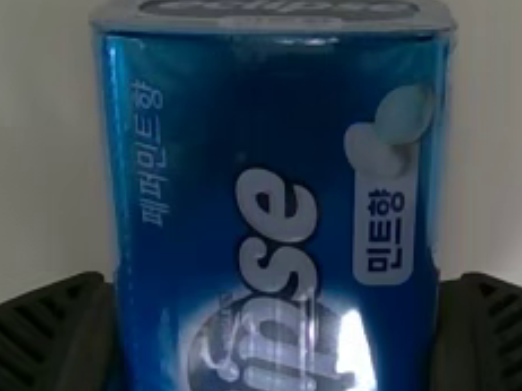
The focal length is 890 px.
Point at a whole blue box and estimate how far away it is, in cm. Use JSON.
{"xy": [274, 123], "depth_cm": 9.5}
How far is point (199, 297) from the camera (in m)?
0.103
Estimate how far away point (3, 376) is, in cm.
9.8
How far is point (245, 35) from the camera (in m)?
0.092
